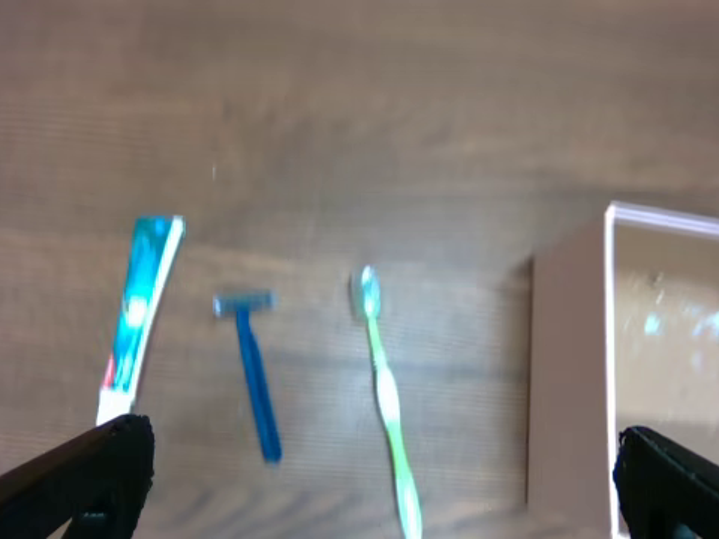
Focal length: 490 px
sideways offset the toothpaste tube at x=159, y=231 vs gripper
left: 157 mm
L/R offset to the green toothbrush at x=366, y=285 from the tips?
left: 11 mm
How far ahead of the fingertips is the toothpaste tube at x=159, y=231, measured along the gripper's pointing direction?
248 mm
The green toothbrush at x=366, y=285 is how far from the camera?
345 mm
